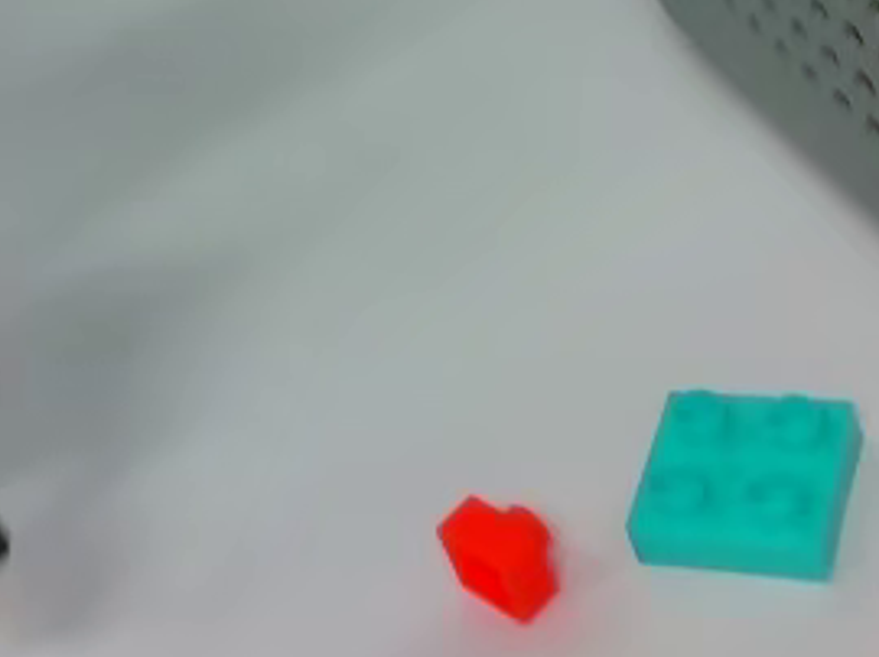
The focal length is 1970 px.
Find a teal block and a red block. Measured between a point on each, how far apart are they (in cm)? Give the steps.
Teal block: pixel (750, 473), depth ≈ 32.9 cm
Red block: pixel (496, 544), depth ≈ 33.3 cm
Gap across the image ≈ 4.3 cm
Depth gap = 33.3 - 32.9 = 0.4 cm
Straight-line distance = √(gap across the image² + depth gap²) = √(4.3² + 0.4²) = 4.3 cm
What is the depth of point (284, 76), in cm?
49.3
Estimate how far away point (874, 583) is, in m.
0.32
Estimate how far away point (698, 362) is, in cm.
36.5
